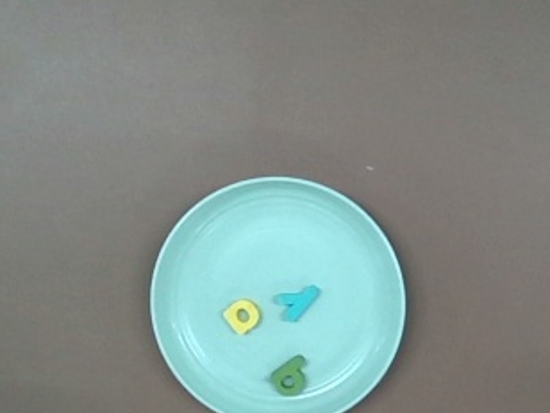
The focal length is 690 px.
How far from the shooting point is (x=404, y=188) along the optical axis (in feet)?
1.782

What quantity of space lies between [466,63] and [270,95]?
15.3 centimetres

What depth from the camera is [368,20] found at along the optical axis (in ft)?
1.784

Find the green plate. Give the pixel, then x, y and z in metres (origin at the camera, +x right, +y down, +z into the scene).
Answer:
(225,249), at (-0.038, 0.035, 0.555)

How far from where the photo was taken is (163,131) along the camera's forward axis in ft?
1.860

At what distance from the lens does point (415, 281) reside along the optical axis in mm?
544

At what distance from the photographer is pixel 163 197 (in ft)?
1.865

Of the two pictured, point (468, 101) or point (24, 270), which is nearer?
point (468, 101)

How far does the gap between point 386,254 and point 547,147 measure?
5.91 inches

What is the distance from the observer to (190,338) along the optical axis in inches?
22.03

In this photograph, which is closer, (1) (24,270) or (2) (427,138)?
(2) (427,138)

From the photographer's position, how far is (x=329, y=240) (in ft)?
1.787

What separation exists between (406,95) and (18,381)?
0.398 meters

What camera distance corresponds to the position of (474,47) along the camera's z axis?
534 mm

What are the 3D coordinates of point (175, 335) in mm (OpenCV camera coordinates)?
(-79, 104, 557)

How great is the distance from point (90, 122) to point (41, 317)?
16.5cm

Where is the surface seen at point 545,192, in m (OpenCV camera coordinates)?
(0.211, -0.012, 0.529)
